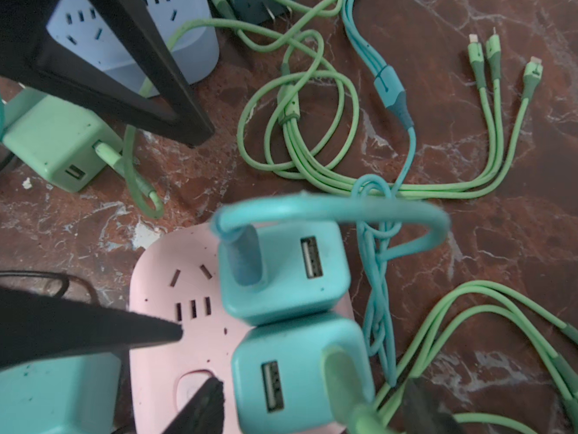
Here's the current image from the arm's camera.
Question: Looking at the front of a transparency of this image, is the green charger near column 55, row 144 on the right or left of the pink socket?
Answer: Left.

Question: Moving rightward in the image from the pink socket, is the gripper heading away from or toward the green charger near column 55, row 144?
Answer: Away from.

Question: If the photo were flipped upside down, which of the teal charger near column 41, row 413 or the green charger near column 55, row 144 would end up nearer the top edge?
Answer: The teal charger.

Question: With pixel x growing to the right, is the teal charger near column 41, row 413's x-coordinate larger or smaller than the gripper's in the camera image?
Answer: Smaller.

